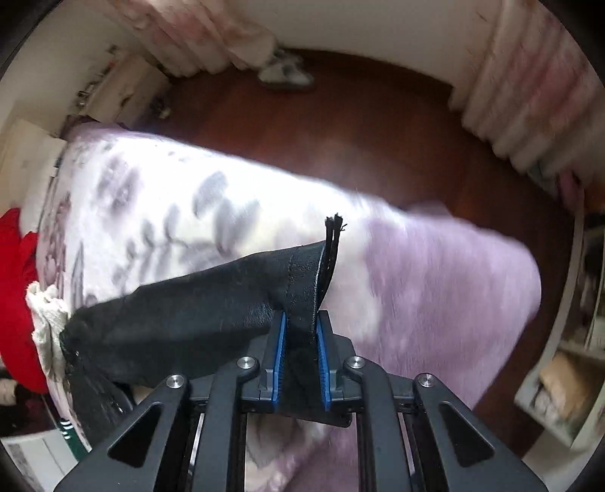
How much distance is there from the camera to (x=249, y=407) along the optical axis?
0.201 feet

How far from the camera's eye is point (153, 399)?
52 mm

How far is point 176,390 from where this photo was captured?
5.9 cm

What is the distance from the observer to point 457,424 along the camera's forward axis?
4.3cm

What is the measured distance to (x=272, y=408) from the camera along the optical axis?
0.200ft

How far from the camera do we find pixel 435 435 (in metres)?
0.04

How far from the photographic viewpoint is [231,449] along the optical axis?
0.131 ft
